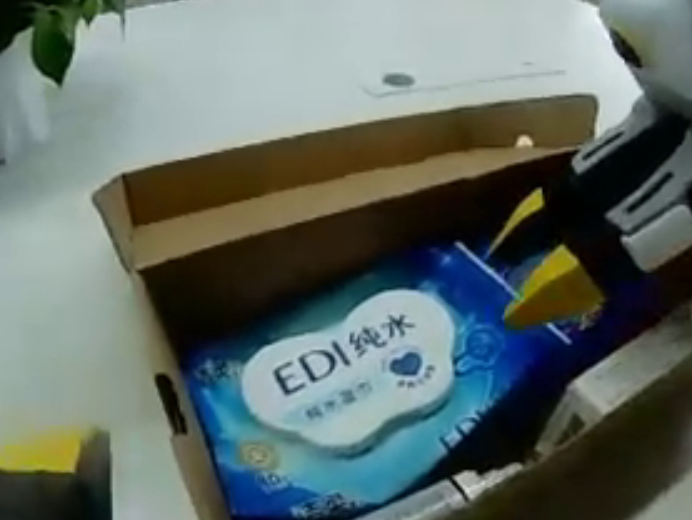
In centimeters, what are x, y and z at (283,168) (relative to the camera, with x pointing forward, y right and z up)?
(39.7, -4.8, 6.9)

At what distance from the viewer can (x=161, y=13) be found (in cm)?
87.1

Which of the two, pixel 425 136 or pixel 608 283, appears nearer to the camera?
pixel 608 283

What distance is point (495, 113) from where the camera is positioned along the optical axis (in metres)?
0.415

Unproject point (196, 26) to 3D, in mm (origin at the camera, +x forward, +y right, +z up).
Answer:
(798, -261, 381)

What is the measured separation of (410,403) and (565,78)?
575 millimetres

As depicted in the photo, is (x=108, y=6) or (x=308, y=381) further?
(x=108, y=6)

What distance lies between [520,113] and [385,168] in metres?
0.119

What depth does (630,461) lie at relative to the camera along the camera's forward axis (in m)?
0.243

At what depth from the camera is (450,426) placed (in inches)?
8.84

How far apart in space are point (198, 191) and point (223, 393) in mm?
180

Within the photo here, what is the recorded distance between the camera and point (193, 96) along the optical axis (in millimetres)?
585

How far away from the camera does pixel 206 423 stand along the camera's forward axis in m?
0.229

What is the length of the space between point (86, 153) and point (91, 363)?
276 millimetres

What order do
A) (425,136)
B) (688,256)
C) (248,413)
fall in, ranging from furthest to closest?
1. (425,136)
2. (688,256)
3. (248,413)

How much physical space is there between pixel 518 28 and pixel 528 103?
53.4 cm

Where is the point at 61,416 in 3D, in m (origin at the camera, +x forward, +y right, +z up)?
(0.269, -0.168, -0.095)

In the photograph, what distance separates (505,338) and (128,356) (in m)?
0.222

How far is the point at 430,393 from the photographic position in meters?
0.236

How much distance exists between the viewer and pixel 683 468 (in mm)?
234

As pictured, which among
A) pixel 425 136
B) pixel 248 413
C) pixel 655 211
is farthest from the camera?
pixel 425 136

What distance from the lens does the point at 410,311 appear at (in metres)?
0.274
